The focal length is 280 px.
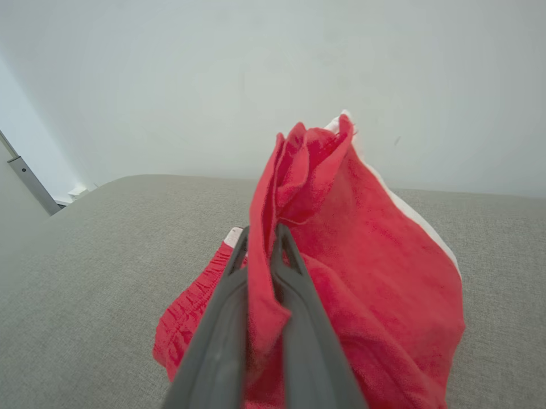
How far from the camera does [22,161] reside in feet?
3.01

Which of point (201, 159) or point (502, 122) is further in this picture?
point (201, 159)

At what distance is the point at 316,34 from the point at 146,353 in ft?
1.55

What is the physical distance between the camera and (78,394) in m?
0.20

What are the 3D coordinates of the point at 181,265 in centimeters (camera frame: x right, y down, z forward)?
(-10.2, 6.8, 30.6)

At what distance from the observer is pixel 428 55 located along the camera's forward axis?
0.39m

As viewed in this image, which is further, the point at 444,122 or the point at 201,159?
the point at 201,159

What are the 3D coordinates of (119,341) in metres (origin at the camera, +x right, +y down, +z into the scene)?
(-0.137, 0.122, 0.237)

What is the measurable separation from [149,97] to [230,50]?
0.26 metres

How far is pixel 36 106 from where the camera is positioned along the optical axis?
0.90m

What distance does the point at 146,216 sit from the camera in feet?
1.46

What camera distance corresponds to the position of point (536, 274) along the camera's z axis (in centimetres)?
20.1

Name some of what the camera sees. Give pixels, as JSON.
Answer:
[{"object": "fabric", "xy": [343, 238]}]

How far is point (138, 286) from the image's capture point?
0.29 m

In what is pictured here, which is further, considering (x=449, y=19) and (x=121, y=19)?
(x=121, y=19)

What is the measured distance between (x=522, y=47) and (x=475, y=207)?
0.22 metres

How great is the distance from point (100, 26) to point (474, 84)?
2.383ft

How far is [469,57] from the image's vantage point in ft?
1.21
